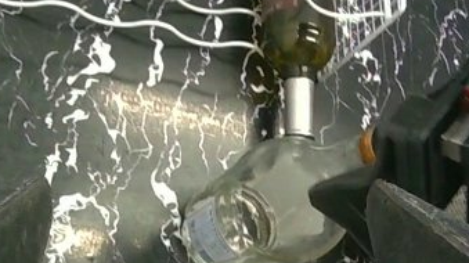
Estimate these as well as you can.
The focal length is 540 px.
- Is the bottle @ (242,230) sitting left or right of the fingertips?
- right
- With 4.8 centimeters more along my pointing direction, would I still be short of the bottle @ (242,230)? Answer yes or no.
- yes
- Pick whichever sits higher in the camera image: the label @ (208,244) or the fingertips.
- the fingertips
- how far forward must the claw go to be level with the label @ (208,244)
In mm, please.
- 125 millimeters
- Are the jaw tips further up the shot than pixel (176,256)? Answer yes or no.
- yes
